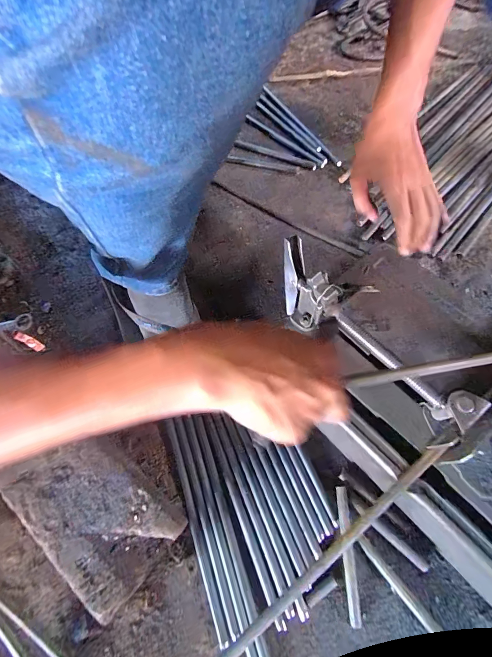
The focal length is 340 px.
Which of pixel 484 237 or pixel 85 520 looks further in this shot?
pixel 484 237

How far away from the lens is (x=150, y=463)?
1.513 ft

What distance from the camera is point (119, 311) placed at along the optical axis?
0.53 meters

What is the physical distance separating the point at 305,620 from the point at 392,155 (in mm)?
527

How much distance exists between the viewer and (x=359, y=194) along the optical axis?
0.43m

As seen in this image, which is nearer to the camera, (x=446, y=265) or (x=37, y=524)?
(x=37, y=524)

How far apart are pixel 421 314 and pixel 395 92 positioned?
0.27 meters

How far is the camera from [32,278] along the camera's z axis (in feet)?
2.00

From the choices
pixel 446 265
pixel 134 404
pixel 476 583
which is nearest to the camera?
pixel 134 404

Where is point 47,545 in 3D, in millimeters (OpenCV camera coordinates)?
(-224, 245, 389)

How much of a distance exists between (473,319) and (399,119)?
272mm

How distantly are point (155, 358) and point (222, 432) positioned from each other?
28.6cm

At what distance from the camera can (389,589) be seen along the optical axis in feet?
1.27

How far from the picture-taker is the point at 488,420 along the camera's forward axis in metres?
0.36

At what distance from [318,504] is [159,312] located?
0.33 m

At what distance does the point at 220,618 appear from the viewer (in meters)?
0.39

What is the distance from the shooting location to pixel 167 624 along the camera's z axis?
39.7 centimetres

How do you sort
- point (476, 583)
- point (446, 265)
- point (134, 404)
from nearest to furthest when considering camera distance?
point (134, 404) → point (476, 583) → point (446, 265)

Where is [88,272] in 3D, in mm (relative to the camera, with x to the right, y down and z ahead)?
(-284, -101, 619)

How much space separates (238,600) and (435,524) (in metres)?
0.24

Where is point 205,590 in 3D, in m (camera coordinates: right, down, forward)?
(-0.048, 0.307, 0.404)

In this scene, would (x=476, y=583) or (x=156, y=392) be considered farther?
(x=476, y=583)

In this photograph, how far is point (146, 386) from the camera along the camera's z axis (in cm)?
21.3
